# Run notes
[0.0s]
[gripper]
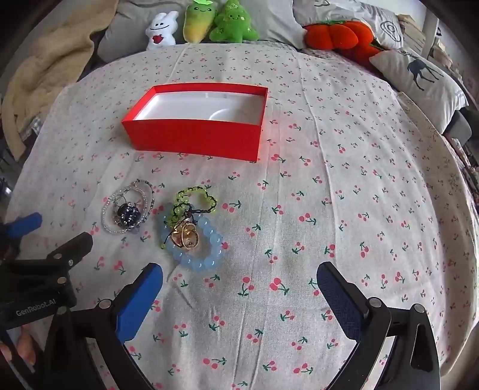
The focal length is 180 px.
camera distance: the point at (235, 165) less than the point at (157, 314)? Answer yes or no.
no
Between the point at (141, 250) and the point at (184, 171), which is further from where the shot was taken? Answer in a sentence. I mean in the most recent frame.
Of the point at (184, 171) and the point at (141, 250), the one farther from the camera is the point at (184, 171).
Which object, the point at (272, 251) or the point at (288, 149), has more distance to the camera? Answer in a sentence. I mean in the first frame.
Of the point at (272, 251) and the point at (288, 149), the more remote from the camera is the point at (288, 149).
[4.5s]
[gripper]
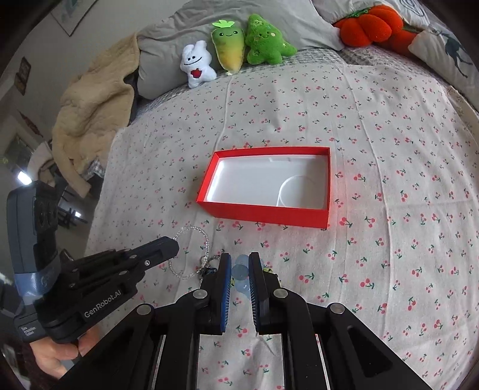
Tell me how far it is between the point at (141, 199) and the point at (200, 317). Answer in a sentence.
As the crow flies, the point at (141, 199) to the point at (200, 317) is 401 mm.
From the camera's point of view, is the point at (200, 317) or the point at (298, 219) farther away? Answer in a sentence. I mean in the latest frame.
Of the point at (298, 219) and the point at (200, 317), the more distant from the viewpoint is the point at (298, 219).
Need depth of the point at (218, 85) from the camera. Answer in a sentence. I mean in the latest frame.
Measured from the camera, the point at (218, 85) is 430 mm away.
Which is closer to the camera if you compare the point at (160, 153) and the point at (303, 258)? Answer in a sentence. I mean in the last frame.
Comparing the point at (160, 153) and the point at (303, 258), the smaller distance from the camera belongs to the point at (303, 258).
